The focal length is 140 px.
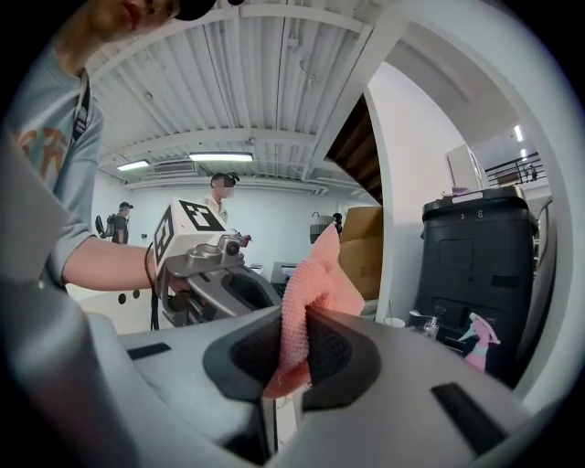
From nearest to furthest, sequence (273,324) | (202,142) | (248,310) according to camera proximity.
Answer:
(273,324) → (248,310) → (202,142)

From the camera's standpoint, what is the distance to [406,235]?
0.722 metres

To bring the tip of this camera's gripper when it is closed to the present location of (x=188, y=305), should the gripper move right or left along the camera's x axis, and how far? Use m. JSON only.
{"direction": "left", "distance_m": 0.109}

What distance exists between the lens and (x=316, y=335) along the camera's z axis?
0.083 meters

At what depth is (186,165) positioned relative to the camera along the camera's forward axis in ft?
8.103

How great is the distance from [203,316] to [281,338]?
2.98 inches

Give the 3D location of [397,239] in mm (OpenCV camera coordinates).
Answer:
(606, 7, 714)

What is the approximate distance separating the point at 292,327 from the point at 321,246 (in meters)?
0.070

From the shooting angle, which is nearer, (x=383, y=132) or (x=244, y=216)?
(x=383, y=132)

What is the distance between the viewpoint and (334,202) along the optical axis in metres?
3.678

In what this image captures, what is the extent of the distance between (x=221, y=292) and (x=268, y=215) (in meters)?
3.431

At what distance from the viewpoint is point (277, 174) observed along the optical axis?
132.30 inches

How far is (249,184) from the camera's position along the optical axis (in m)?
3.189

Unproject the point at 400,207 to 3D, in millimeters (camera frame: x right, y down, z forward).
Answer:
(661, -193, 731)

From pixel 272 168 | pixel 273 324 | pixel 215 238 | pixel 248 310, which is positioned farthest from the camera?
pixel 272 168

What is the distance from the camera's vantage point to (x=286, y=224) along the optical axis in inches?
136.66

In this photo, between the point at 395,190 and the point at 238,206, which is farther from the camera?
the point at 238,206

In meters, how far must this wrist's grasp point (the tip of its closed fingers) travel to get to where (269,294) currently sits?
0.053

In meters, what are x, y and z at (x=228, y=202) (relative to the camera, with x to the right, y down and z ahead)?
(-1.712, -0.916, 3.323)

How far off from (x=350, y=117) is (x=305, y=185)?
183.5 centimetres

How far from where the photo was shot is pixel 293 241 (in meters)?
3.457

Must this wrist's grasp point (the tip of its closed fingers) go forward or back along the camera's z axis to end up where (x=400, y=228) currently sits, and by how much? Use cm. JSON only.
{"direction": "forward", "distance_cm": 61.4}

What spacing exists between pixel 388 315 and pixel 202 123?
10.644 feet

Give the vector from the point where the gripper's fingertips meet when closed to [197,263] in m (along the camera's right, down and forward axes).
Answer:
(-0.095, -0.026, 0.020)

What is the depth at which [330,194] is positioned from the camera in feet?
12.057

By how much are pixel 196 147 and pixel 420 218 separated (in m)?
3.576

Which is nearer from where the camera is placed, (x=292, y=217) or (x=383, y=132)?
(x=383, y=132)
